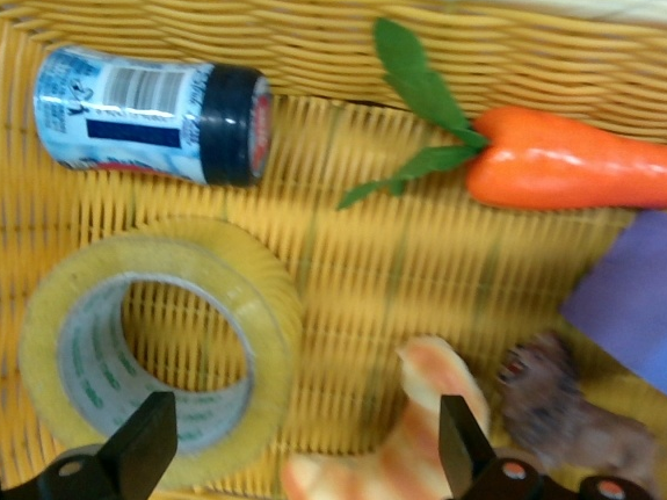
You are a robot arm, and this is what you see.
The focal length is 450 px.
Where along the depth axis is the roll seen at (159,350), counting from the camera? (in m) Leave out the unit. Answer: 0.239
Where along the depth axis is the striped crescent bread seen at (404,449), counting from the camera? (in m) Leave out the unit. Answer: 0.214
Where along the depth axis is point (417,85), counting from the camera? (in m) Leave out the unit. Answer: 0.169
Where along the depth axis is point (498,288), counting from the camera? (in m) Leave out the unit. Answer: 0.218
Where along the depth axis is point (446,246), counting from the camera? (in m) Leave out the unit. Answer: 0.215
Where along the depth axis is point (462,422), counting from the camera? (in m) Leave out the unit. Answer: 0.127
